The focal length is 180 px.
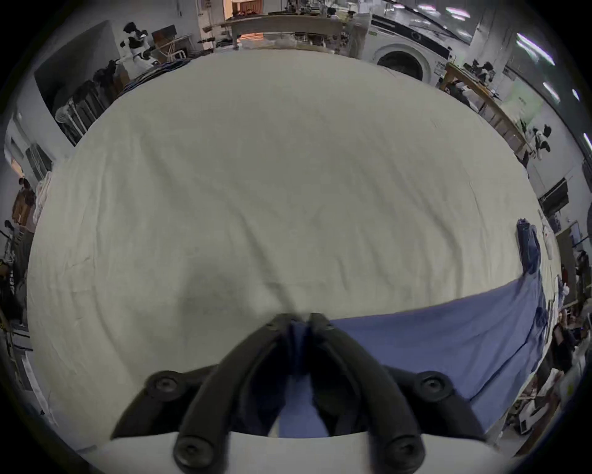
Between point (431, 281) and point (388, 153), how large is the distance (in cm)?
15.7

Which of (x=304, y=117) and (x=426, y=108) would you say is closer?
(x=304, y=117)

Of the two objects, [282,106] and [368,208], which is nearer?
[368,208]

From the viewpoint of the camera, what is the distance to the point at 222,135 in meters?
0.175

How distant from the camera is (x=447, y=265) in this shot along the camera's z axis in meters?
0.142

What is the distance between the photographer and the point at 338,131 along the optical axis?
0.191 m

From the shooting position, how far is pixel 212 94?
217 mm

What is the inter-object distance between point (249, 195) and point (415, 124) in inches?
12.60

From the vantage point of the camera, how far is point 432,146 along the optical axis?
0.209 meters

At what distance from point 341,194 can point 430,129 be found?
28.6cm

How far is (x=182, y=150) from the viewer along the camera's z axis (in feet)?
0.536

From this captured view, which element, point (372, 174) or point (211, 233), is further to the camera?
point (372, 174)

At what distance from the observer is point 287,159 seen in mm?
166

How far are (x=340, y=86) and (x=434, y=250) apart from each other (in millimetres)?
331

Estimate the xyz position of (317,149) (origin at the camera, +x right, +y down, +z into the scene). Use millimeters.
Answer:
(23, -96, 176)

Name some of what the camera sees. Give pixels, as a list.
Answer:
- shirt (449, 336)

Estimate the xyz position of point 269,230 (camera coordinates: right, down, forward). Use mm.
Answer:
(-21, -6, 139)

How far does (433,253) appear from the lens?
0.146 metres
